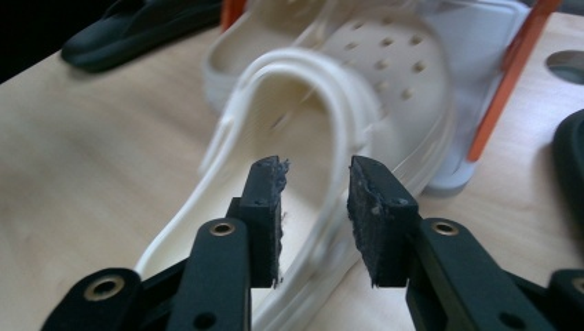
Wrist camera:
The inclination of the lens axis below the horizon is 53°.
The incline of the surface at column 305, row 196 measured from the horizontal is 0°.
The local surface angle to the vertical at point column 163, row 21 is 6°.
